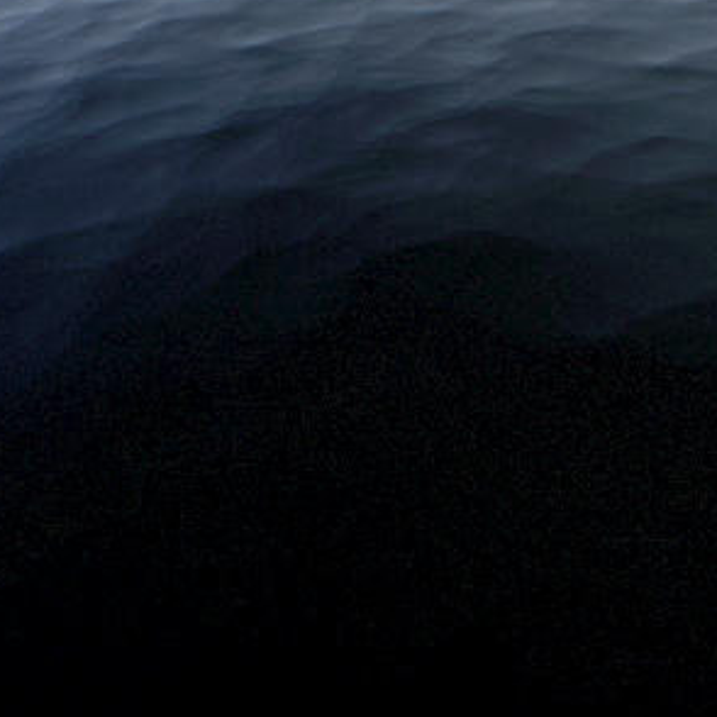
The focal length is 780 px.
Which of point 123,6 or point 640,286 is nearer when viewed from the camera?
point 640,286

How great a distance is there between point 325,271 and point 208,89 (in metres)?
17.0

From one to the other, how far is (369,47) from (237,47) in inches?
269

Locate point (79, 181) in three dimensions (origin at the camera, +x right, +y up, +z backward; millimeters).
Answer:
(-10263, 6568, -30746)

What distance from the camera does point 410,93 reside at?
34.1 metres

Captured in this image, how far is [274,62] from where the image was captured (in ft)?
127

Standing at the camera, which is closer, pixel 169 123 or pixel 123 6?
pixel 169 123

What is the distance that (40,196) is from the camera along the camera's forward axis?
98.7 feet

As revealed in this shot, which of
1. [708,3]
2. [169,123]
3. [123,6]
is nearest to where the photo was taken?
[169,123]

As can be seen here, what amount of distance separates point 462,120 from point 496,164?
4.11m

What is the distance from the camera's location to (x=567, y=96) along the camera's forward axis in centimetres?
3226

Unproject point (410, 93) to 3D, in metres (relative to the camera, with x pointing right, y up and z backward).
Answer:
(2.42, 11.36, -34.06)

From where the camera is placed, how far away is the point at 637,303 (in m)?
21.0

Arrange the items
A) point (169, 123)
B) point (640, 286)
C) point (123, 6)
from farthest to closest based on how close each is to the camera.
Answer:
point (123, 6) > point (169, 123) > point (640, 286)

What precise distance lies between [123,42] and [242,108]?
41.3 feet

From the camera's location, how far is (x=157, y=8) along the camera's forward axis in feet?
156

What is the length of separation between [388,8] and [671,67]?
16.9 meters

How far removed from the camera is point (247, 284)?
24.0 m

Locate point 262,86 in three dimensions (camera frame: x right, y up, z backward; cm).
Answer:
(-415, 1223, -3643)

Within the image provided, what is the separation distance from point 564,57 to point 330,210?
16.2m

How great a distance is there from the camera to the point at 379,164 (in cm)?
2925

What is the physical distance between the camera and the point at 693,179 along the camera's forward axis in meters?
25.9
